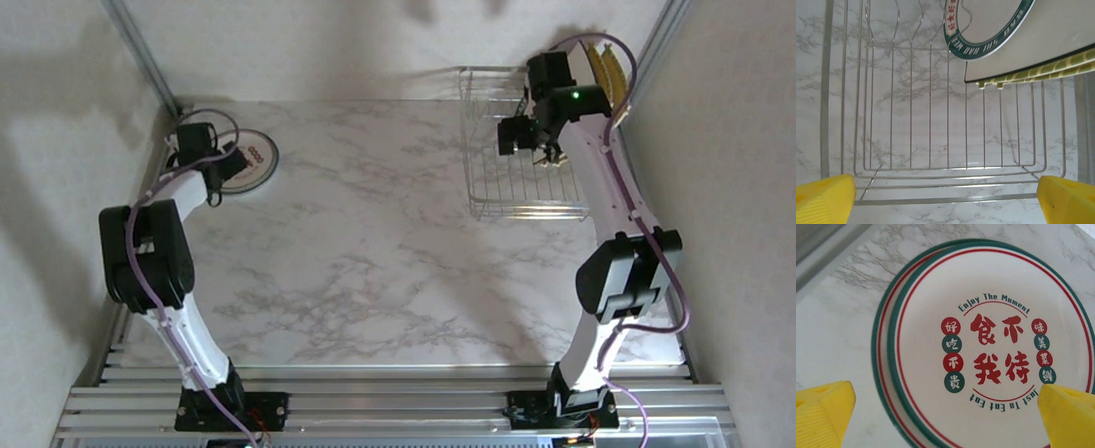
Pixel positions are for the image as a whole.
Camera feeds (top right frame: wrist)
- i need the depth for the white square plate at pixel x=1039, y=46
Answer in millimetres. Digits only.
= 205
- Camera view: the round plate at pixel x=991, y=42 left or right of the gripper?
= right
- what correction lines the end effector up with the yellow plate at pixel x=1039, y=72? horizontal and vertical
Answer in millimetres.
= right by 115, then up by 23
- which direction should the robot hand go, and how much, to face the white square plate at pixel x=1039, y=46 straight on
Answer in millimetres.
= right by 104, then up by 54
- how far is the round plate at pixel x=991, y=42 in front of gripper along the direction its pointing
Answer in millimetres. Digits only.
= 184
